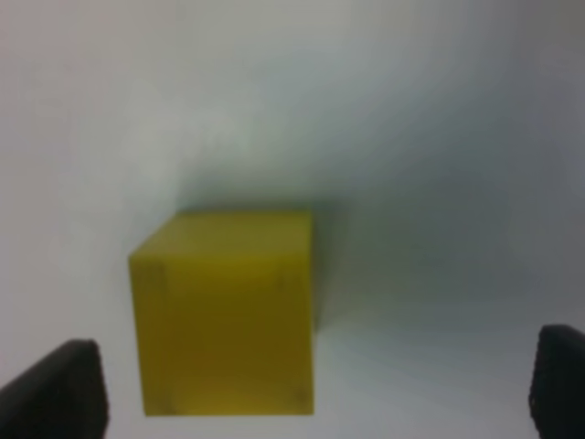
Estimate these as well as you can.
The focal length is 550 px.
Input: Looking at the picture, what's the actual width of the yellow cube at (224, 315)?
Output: 0.040 m.
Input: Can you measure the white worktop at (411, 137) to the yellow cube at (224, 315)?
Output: 0.067 m.
